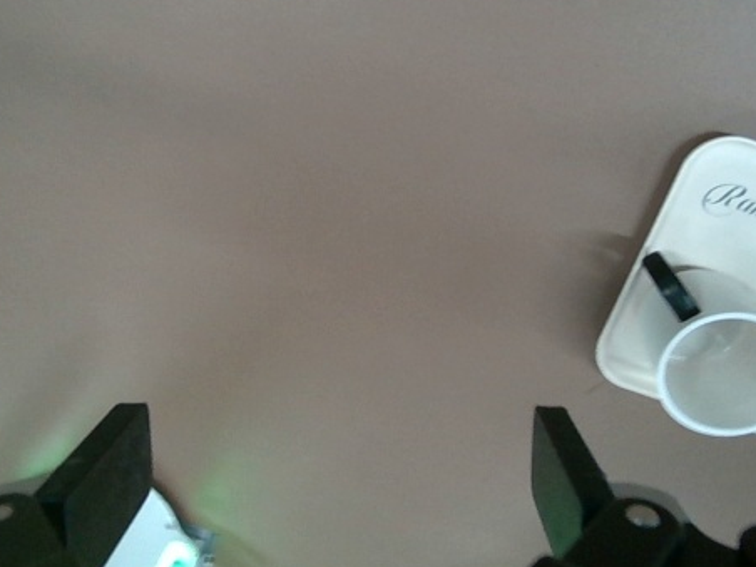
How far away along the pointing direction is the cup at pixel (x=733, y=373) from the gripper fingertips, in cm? 32.9 centimeters
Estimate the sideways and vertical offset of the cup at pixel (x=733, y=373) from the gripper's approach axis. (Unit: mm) right 283 millimeters / down 106 millimeters
